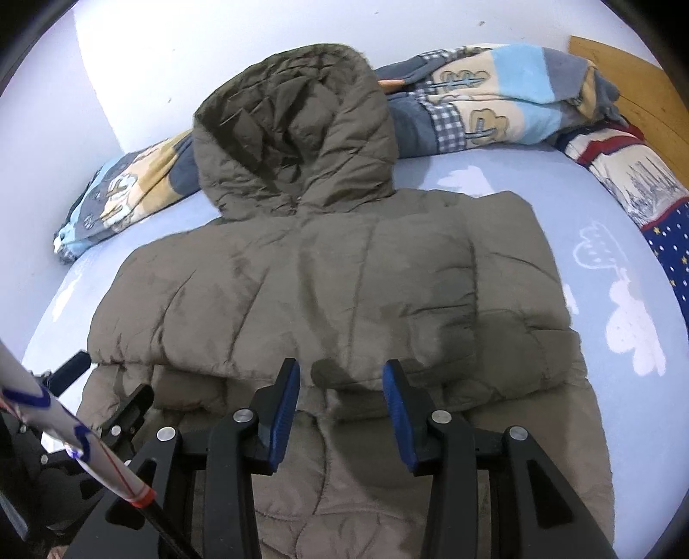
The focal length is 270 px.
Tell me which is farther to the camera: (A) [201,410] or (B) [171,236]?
(B) [171,236]

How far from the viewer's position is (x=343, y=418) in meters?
0.145

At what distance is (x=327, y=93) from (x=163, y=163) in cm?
40.9

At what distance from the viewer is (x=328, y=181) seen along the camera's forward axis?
0.916 feet

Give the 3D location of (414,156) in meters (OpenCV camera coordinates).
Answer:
(0.128, -0.242, 0.400)

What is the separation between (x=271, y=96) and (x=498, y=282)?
1.187 feet

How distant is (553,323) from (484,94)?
1.468 feet

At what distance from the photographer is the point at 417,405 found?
83 mm

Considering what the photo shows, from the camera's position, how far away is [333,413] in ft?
0.472

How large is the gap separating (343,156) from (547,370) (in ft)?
0.935

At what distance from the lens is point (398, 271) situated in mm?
154

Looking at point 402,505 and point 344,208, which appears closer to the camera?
point 402,505

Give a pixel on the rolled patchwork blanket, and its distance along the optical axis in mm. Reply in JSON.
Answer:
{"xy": [482, 108], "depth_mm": 329}

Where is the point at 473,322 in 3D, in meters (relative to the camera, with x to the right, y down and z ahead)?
(0.075, 0.015, 0.135)

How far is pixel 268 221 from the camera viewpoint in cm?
23.1

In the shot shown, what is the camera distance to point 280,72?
10.30 inches

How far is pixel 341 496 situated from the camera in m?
0.118

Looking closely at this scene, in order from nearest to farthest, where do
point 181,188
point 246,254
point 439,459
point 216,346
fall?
point 439,459 → point 216,346 → point 246,254 → point 181,188
